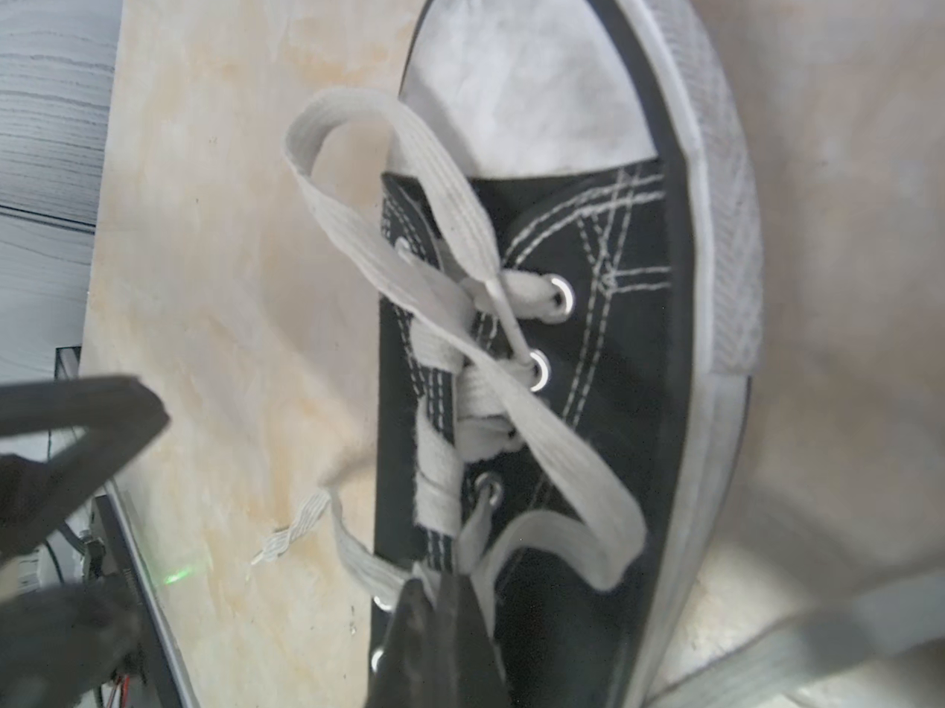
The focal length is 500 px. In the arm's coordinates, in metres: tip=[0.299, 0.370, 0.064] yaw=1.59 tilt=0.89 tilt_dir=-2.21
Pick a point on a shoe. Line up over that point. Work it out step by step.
Shoe: pixel (558, 262)
Going straight down, the gripper lands at: (498, 555)
Offset right in the image: about 0.017 m
Offset up in the image: about 0.057 m
Image right, in the arm's axes = (cos(yaw), sin(yaw)) = (cos(1.59), sin(1.59)) = (-0.019, 1.000)
Image up, in the arm's axes = (-sin(yaw), cos(yaw)) = (-1.000, -0.019)
Move = offset right * image right + offset up * image up = 0.017 * (-0.019, 1.000) + 0.057 * (-1.000, -0.019) = (-0.057, 0.016) m
Goal = tip + move = (0.299, 0.370) + (-0.057, 0.016) = (0.242, 0.386) m
Distance to move = sqrt((-0.057)^2 + 0.016^2) = 0.059 m
Lined up before moving (within 0.02 m)? 0.059 >= 0.02, so no
